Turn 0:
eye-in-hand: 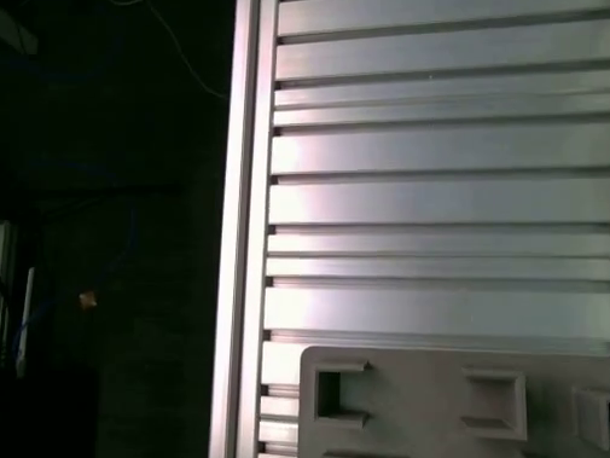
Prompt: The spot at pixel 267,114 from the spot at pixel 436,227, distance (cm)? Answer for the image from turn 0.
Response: About 14.8 cm.

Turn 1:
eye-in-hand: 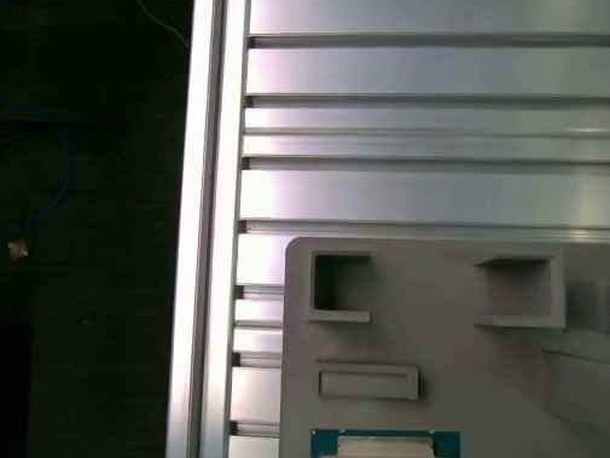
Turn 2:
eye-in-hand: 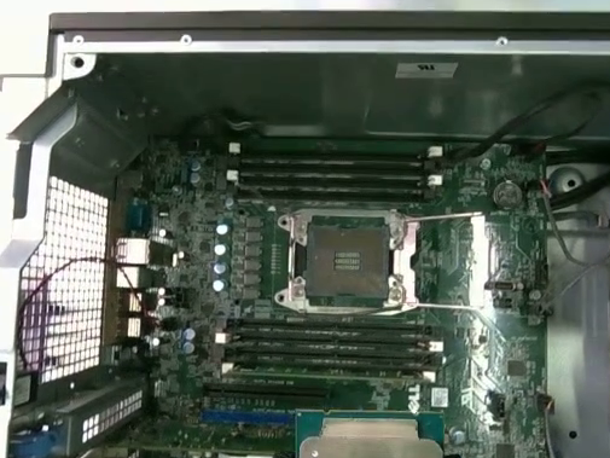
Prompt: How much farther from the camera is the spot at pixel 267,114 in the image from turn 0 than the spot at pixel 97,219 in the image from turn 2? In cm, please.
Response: 5.1 cm.

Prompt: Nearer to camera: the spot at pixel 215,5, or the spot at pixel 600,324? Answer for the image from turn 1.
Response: The spot at pixel 600,324.

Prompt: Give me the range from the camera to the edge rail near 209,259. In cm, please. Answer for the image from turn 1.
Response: About 28.8 cm.

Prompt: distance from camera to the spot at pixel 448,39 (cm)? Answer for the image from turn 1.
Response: About 29.8 cm.

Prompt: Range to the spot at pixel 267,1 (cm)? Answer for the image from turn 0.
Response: About 36.9 cm.

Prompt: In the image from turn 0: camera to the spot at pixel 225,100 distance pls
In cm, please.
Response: About 120.7 cm.

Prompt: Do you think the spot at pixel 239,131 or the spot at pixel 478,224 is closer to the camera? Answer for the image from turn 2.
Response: The spot at pixel 478,224.

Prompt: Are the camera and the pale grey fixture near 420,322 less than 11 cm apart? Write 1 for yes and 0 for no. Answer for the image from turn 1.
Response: 0

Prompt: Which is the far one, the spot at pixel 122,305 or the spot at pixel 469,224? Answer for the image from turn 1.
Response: The spot at pixel 122,305.

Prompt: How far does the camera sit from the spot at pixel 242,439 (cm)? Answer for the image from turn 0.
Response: About 32.9 cm.

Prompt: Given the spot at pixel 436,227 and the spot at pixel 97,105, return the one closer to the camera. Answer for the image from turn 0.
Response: The spot at pixel 436,227.

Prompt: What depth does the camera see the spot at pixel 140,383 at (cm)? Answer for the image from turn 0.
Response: About 111.3 cm.

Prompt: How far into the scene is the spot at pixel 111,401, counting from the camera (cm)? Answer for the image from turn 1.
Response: About 103.6 cm.

